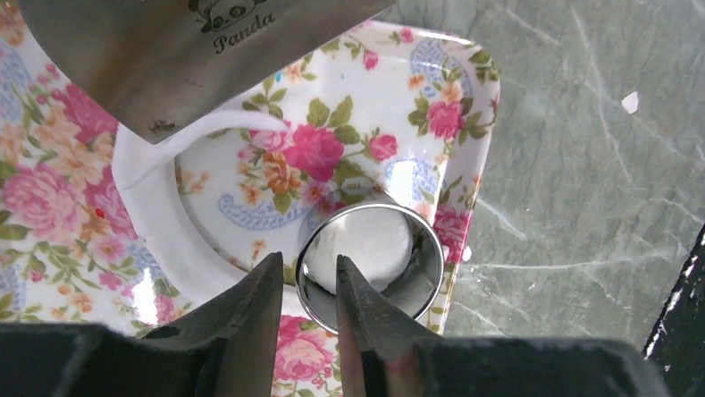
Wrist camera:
Q1. Advance the TCP 2.3 cm along its approach direction: would it remain short of the flowered tray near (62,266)? Yes or no?
A1. No.

Q2. what's the side-to-side gap from the fingers to the flowered tray
A2. 11.5 cm left.

